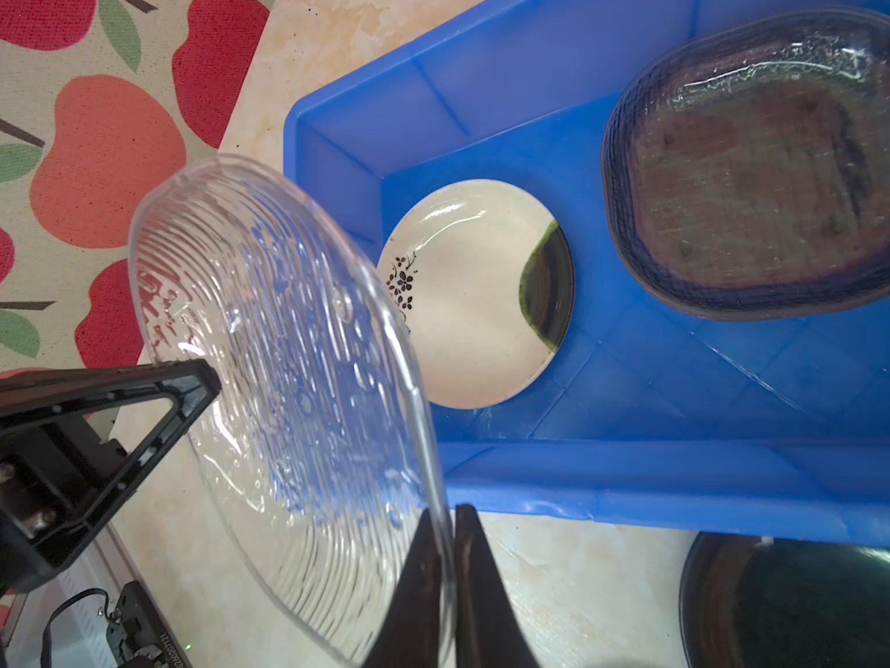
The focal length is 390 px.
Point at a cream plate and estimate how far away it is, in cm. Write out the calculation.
Location: (473, 259)
Opposite edges: (445, 187), (524, 388)
Size in the image = √((524 - 445)² + (388 - 187)²) = 216 px
Physical size ≈ 14.7 cm
Depth = focal length · physical size / size in the image = 390 · 14.7 / 216 = 26.5 cm
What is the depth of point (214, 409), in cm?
15.2
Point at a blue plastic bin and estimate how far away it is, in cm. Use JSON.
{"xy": [817, 428], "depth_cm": 19.7}
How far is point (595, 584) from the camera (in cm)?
23.7
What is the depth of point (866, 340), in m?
0.193
